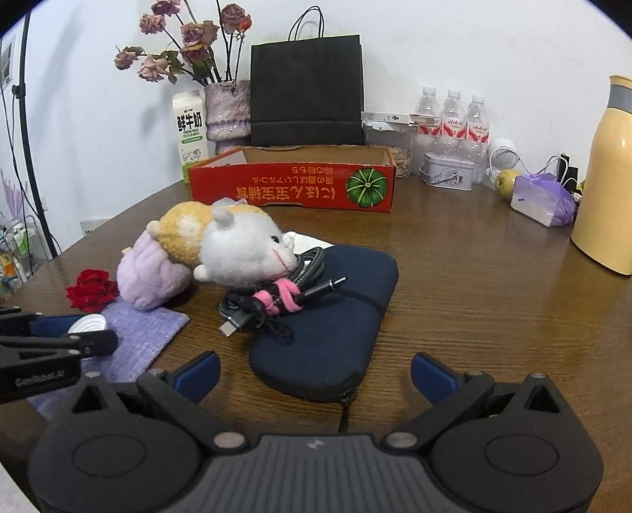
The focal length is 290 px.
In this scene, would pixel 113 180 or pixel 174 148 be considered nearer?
pixel 174 148

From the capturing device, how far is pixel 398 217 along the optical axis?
403 mm

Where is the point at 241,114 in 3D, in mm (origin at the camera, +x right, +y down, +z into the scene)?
(-177, -400, 589)

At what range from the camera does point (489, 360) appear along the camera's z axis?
181mm

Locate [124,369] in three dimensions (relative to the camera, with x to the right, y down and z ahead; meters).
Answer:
(-0.139, 0.061, 0.173)

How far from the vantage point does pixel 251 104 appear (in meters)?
0.575

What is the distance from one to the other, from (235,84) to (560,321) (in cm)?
72.6

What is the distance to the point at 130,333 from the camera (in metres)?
0.205

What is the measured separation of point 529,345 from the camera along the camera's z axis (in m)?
0.188

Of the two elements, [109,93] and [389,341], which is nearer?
[389,341]

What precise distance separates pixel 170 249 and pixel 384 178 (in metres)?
0.299

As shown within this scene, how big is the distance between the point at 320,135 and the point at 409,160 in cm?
20.3

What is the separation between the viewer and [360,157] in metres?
0.580

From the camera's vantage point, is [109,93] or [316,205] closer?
[316,205]

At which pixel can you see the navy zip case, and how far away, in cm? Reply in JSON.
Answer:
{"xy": [332, 323], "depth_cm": 17.8}

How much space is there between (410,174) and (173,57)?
2.171 feet

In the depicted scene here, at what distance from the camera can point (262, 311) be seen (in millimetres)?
165

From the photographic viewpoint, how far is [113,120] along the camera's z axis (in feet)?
2.415

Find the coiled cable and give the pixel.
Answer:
[277,296]
